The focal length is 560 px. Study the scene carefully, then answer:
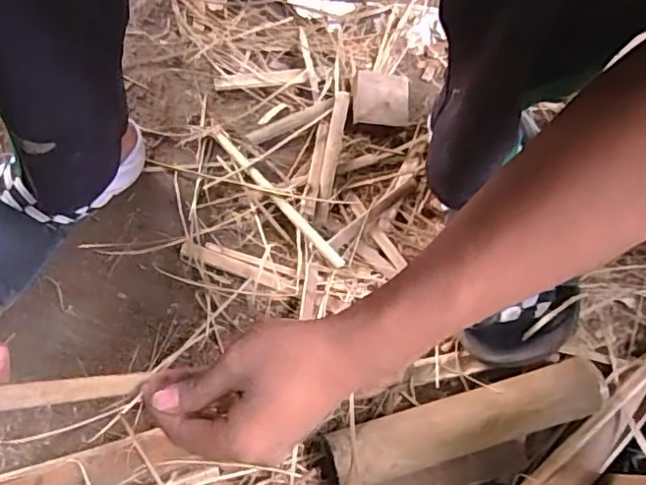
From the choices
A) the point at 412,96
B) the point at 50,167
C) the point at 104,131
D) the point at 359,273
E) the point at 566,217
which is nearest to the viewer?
the point at 566,217

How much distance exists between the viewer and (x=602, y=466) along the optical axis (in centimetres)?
49.8

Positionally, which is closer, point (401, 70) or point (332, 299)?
point (332, 299)

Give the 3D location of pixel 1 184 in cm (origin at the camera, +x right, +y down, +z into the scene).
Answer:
(-29.3, -5.3, 48.7)

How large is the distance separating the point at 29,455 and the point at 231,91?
1.463 feet

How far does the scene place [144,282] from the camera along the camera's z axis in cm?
53.9

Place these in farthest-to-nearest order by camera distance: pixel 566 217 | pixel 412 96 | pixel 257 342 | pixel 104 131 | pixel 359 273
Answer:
1. pixel 412 96
2. pixel 359 273
3. pixel 104 131
4. pixel 257 342
5. pixel 566 217

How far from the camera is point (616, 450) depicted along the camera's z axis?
508mm

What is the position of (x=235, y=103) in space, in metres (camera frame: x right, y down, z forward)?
(-0.104, -0.160, 0.658)

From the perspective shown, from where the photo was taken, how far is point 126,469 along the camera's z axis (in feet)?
1.442

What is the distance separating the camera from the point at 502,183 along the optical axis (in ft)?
0.986

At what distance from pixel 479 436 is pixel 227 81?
46.6 centimetres

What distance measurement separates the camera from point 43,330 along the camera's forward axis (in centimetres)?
50.7

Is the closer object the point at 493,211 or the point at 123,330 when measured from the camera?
the point at 493,211

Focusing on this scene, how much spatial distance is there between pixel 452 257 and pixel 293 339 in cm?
9.7

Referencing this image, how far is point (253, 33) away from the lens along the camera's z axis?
701 millimetres

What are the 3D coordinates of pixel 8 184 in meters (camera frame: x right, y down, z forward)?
(-0.285, -0.052, 0.485)

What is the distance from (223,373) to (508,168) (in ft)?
0.629

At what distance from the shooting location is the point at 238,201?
1.950ft

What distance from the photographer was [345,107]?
2.127 feet

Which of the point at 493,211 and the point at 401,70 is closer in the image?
the point at 493,211

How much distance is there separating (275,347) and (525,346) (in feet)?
0.964

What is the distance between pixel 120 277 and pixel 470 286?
37.4cm
